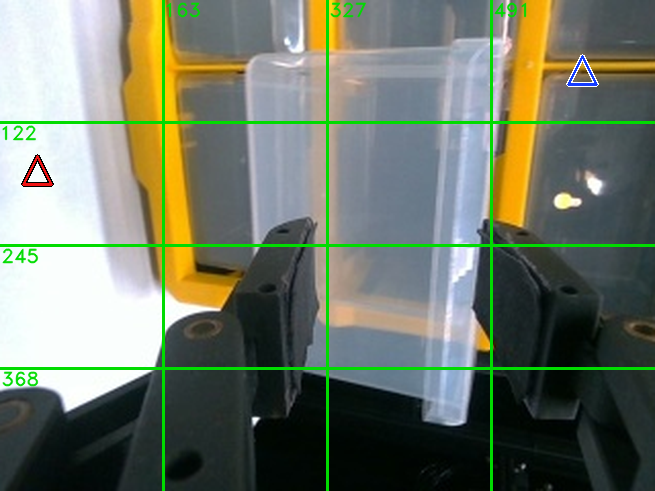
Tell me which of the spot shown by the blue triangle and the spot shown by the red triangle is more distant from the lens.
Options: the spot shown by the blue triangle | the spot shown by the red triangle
the spot shown by the red triangle
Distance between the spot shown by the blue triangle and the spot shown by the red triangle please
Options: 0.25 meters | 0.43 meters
0.25 meters
